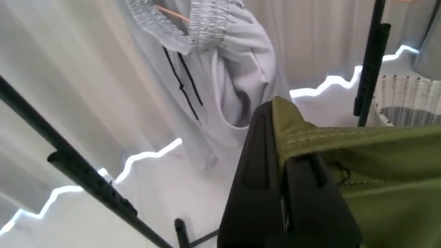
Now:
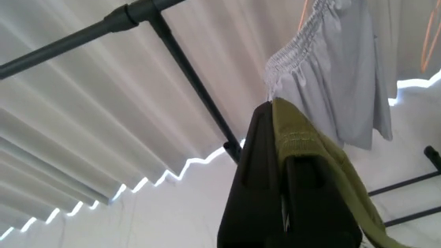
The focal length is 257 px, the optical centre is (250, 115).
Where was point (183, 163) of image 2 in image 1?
[47, 195]
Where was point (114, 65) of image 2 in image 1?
out of view
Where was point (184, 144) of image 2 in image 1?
[47, 169]
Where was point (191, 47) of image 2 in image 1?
[42, 41]
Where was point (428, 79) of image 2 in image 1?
[315, 88]
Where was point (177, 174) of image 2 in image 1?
[37, 213]
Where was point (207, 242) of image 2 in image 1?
out of view
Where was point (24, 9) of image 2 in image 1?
out of view
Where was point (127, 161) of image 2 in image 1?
out of view
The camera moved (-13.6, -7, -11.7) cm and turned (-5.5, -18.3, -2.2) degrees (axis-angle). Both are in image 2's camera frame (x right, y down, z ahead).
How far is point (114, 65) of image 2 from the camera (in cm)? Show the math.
Same point in image 1: out of view, so can't triangulate
Estimated depth ≈ 114.0 cm
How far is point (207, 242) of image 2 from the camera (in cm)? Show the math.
Same point in image 1: out of view, so can't triangulate
Estimated depth ≈ 128.7 cm
